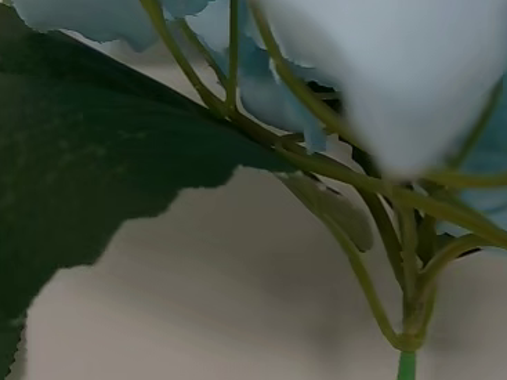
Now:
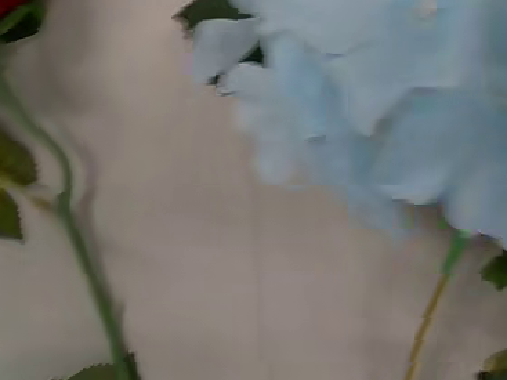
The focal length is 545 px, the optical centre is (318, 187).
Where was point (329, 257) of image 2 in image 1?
out of view
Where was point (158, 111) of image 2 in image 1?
out of view
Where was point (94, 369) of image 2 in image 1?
out of view
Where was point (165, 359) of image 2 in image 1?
out of view
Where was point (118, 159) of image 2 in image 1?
out of view
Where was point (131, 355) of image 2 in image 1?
out of view
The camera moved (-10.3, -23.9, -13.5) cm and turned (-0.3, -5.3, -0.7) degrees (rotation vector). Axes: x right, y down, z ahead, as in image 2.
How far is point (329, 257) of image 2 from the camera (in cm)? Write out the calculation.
Same point in image 1: out of view, so can't triangulate
Depth by eye ≈ 24.1 cm
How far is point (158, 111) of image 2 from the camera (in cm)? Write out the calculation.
Same point in image 1: out of view, so can't triangulate
Depth by eye ≈ 24.6 cm
